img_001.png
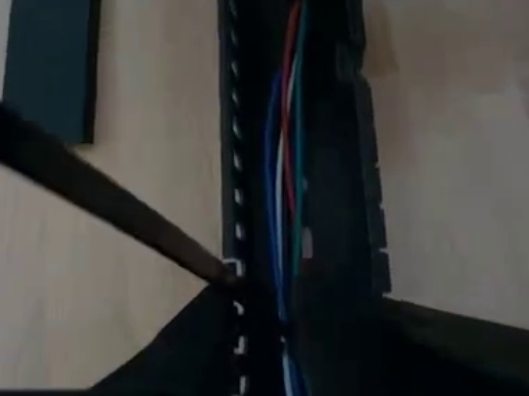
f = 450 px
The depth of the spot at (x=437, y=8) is 200 millimeters.
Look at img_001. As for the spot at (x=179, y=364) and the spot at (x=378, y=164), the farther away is the spot at (x=378, y=164).
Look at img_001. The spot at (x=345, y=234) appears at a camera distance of 169 millimeters.
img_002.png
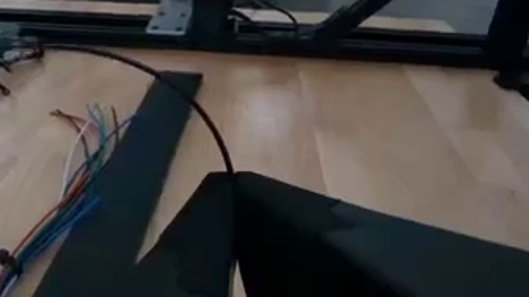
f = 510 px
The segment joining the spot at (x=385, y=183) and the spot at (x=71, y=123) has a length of 288 millimeters.
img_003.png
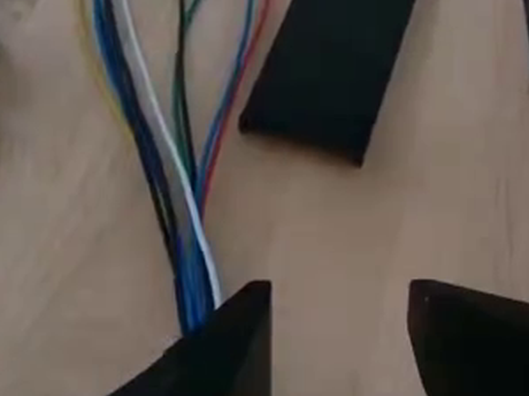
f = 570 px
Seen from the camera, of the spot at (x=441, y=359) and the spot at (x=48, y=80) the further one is the spot at (x=48, y=80).
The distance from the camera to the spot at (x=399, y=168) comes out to 216 millimeters.
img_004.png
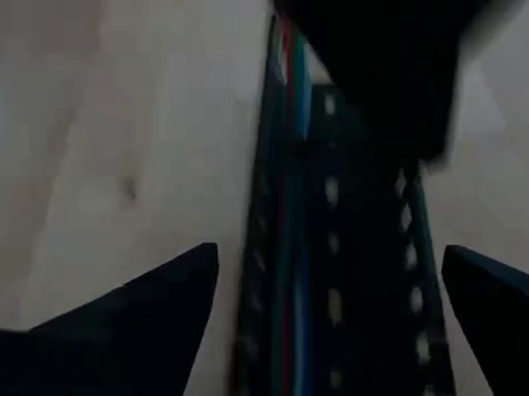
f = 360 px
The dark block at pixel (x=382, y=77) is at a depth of 78 millimeters.
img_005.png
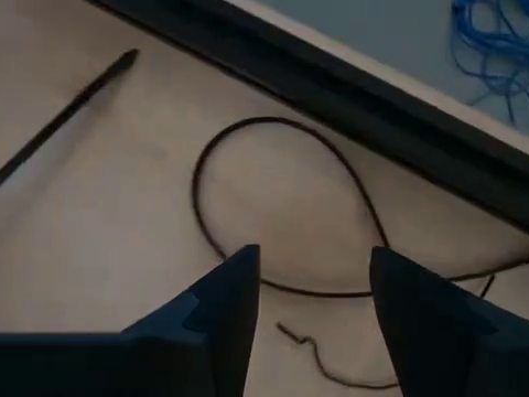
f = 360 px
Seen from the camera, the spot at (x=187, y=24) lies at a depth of 150 millimeters.
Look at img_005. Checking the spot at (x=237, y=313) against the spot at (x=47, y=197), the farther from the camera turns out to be the spot at (x=47, y=197).
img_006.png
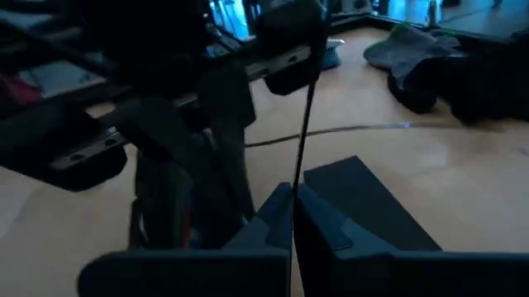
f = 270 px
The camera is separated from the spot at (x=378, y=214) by 200 millimeters.
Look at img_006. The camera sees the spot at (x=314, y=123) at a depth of 337 millimeters.
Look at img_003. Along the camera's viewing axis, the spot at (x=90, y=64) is 240 millimeters out.
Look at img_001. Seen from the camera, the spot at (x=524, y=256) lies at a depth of 166 millimeters.
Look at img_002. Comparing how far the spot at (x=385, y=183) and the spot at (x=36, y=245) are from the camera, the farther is the spot at (x=385, y=183).
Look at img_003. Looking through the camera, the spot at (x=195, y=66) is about 239 millimeters away.
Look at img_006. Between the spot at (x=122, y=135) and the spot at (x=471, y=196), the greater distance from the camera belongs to the spot at (x=471, y=196).
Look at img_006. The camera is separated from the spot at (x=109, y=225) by 241 millimeters.
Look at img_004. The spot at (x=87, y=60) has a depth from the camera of 219 millimeters.
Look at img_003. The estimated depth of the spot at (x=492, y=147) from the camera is 219 millimeters.
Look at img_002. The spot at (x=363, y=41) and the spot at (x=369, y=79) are 69 millimeters apart.
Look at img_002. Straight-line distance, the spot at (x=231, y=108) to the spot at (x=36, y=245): 248 millimeters.
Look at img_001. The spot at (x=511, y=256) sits 167 millimeters from the camera.
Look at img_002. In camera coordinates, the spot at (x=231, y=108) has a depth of 518 millimeters.
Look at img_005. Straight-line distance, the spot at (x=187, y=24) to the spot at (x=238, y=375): 134 millimeters.
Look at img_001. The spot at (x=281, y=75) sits 181 millimeters from the camera.
